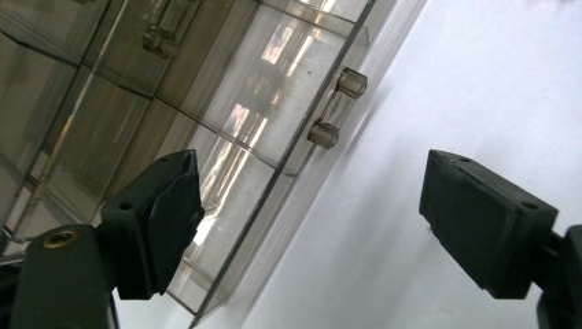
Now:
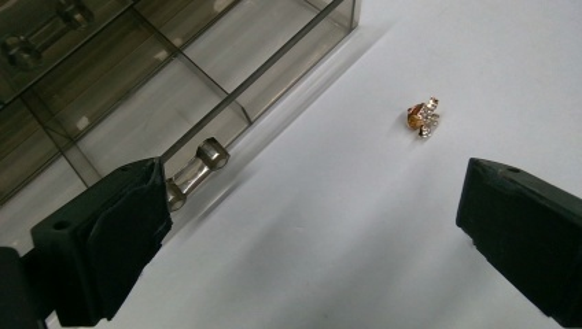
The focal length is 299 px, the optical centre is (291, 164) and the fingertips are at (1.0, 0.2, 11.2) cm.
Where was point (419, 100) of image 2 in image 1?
out of view
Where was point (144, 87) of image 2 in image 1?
[241, 46]
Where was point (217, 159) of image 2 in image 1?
[360, 86]
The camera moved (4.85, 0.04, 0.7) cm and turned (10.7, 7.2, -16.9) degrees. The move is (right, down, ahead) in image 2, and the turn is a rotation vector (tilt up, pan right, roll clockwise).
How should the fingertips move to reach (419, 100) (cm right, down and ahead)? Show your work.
In image 1: out of view, so can't triangulate
Depth by eye ≈ 13.9 cm
Right of the camera = (x − centre x) × depth ÷ focal length = (419 − 291) × 13.9 ÷ 299 = 6.0 cm
Down from the camera = (y − centre y) × depth ÷ focal length = (100 − 164) × 13.9 ÷ 299 = -3.0 cm
Offset = (right, down, depth) − fingertips = (6.0, -3.0, 13.9) − (1.0, 0.2, 11.2) = (5.0, -3.2, 2.7) cm
Would closing now pinch that exact spot? no
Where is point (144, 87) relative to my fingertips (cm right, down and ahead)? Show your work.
In image 1: (241, 46)
Lens distortion: small
Without the rotation = (241, 46) rotated by (-10.7, -7.2, 16.9) degrees = (234, 90)
Shift in x = 234 − 144 = 90 px
Pixels from centre = 234 − 291 = -57 px
Depth = (focal length × move right − pixels from centre × move ahead) ÷ shift = (299 × 4.85 − (-57) × 0.7) ÷ 90 = (1450.15 − (-39.9)) ÷ 90 = 1490.05 ÷ 90 = 16.6 cm
Right of the camera = (x − centre x) × depth ÷ focal length = (144 − 291) × 16.6 ÷ 299 = -8.2 cm
Down from the camera = (y − centre y) × depth ÷ focal length = (87 − 164) × 16.6 ÷ 299 = -4.3 cm
Offset = (right, down, depth) − fingertips = (-8.2, -4.3, 16.6) − (1.0, 0.2, 11.2) = (-9.2, -4.5, 5.4) cm
Would closing now pinch that exact spot? no
